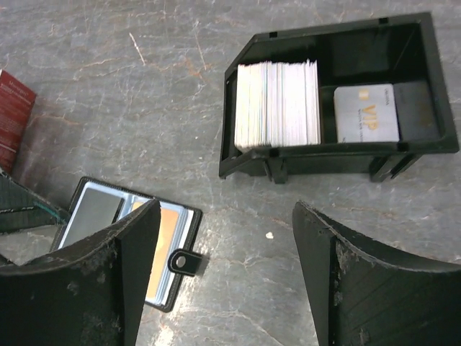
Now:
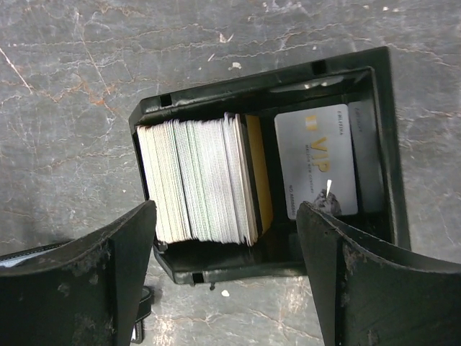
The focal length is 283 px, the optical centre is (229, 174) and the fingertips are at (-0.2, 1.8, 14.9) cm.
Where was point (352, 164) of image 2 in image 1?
[396, 125]
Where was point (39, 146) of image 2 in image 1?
[135, 100]
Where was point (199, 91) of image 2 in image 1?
[297, 31]
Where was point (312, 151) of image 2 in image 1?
[363, 114]
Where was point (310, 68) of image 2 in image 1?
[376, 21]
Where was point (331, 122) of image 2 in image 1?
[380, 95]
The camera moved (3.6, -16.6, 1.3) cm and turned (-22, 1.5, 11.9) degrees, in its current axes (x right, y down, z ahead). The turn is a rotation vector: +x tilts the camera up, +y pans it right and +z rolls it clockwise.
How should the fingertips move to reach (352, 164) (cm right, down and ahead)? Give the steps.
Same point in image 1: (396, 125)
Lens distortion: small
Without the rotation = (396, 125) rotated by (22, -1.5, -11.9) degrees = (388, -41)
Shift in y = -41 - 164 = -205 px
Pixels from centre = -41 - 174 = -215 px
Depth = (focal length * move down - pixels from centre * move ahead) / shift = (283 * (-16.6) - (-215) * 1.3) / (-205) = (-4697.8 - (-279.5)) / (-205) = -4418.3 / (-205) = 21.6 cm
Right of the camera = (x - centre x) * depth / focal length = (352 - 229) * 21.6 / 283 = 9.4 cm
Down from the camera = (y - centre y) * depth / focal length = (164 - 174) * 21.6 / 283 = -0.8 cm
Offset = (right, down, depth) - fingertips = (9.4, -0.8, 21.6) - (-0.2, 1.8, 14.9) = (9.6, -2.6, 6.7) cm
Between the fingers? no
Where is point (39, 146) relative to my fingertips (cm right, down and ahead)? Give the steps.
Same point in image 1: (135, 100)
Lens distortion: small
Without the rotation = (135, 100) rotated by (22, -1.5, -11.9) degrees = (79, -8)
Shift in y = -8 - 146 = -154 px
Pixels from centre = -8 - 174 = -182 px
Depth = (focal length * move down - pixels from centre * move ahead) / shift = (283 * (-16.6) - (-182) * 1.3) / (-154) = (-4697.8 - (-236.6)) / (-154) = -4461.2 / (-154) = 29.0 cm
Right of the camera = (x - centre x) * depth / focal length = (39 - 229) * 29.0 / 283 = -19.5 cm
Down from the camera = (y - centre y) * depth / focal length = (146 - 174) * 29.0 / 283 = -2.9 cm
Offset = (right, down, depth) - fingertips = (-19.5, -2.9, 29.0) - (-0.2, 1.8, 14.9) = (-19.3, -4.7, 14.1) cm
Between the fingers? no
